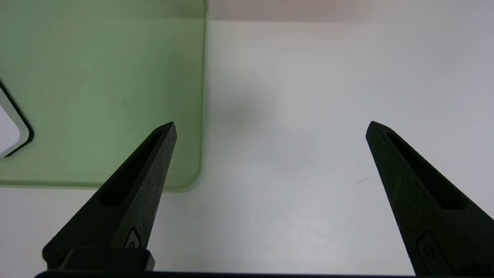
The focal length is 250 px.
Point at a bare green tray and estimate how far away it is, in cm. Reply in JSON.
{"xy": [102, 57], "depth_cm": 32.8}
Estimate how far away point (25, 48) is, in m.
0.329
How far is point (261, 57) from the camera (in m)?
0.328
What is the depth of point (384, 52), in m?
0.327
